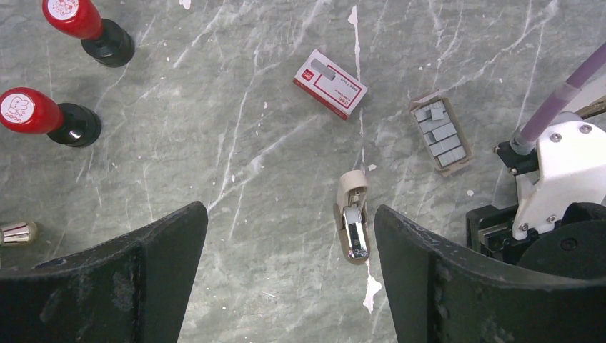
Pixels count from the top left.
End to end, the red-and-white box located at (333, 87) spans about seven centimetres.
